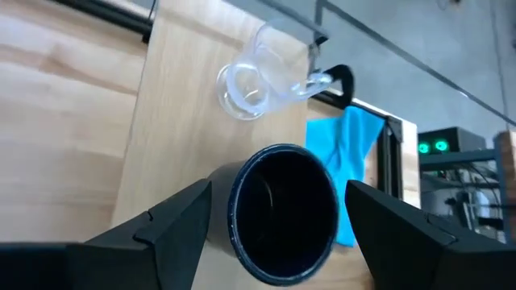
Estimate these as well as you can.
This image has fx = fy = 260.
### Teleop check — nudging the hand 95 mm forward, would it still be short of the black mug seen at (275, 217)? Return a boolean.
True

